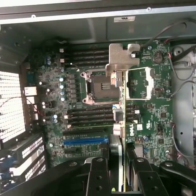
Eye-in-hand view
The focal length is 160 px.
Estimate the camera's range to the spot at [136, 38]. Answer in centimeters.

Measured from the camera, the spot at [136, 38] is 32.4 cm away.

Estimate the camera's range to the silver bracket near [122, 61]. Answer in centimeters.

Measured from the camera, the silver bracket near [122, 61] is 12.9 cm away.

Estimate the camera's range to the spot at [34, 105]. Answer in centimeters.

Measured from the camera, the spot at [34, 105] is 34.1 cm away.

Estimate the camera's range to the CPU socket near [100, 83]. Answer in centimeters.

Measured from the camera, the CPU socket near [100, 83] is 34.4 cm away.

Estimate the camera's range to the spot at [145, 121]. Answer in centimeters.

Measured from the camera, the spot at [145, 121] is 34.7 cm away.

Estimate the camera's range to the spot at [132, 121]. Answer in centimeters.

Measured from the camera, the spot at [132, 121] is 33.3 cm away.

